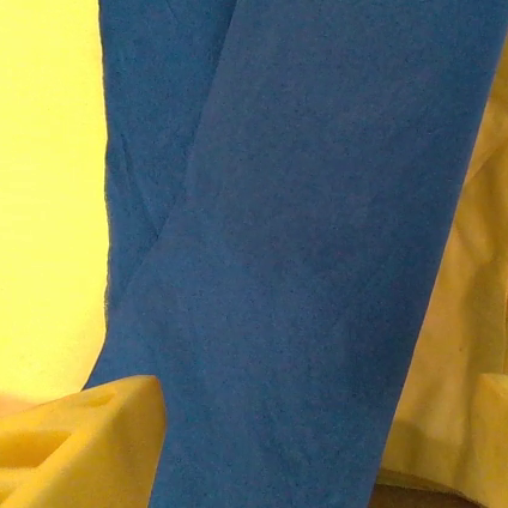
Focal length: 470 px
- Is the yellow napkin near (19, 173) less than 0.1 metres from where the fingers end?
- No
